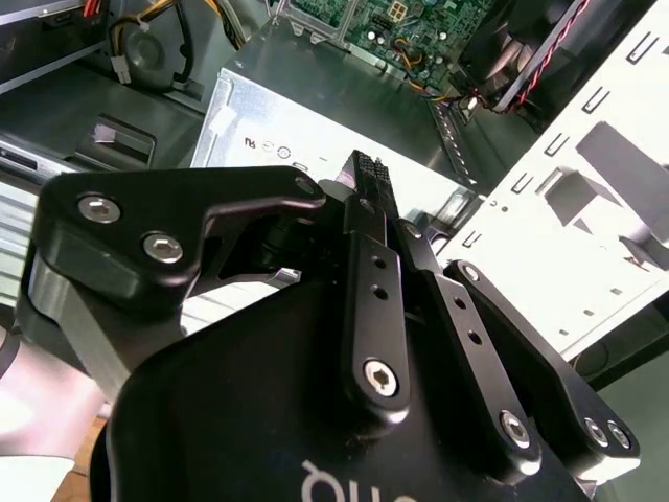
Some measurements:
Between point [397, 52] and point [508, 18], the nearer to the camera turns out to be point [508, 18].
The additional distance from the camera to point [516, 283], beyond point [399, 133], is 23.3 centimeters.
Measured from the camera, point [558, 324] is 50.1 centimeters away.
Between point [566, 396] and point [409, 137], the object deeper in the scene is point [409, 137].
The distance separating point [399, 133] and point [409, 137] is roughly 0.7 centimeters.
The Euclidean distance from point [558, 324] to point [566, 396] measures 46.8 centimeters.
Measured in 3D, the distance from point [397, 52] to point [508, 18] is 9.0 centimeters.
